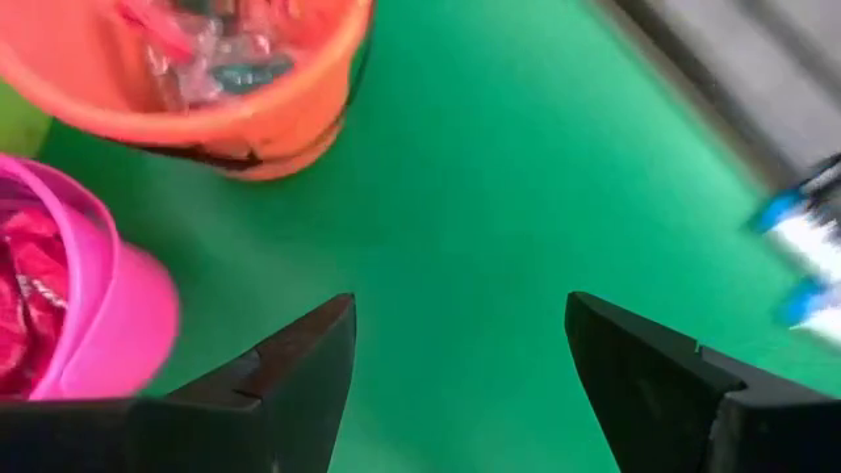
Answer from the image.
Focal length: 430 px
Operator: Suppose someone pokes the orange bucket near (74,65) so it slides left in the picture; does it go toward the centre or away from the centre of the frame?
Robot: Away from the centre.
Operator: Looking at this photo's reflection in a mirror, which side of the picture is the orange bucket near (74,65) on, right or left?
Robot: Right.
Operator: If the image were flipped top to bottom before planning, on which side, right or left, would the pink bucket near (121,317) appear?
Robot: Left.
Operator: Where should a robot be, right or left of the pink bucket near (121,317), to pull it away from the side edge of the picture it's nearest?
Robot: Right.
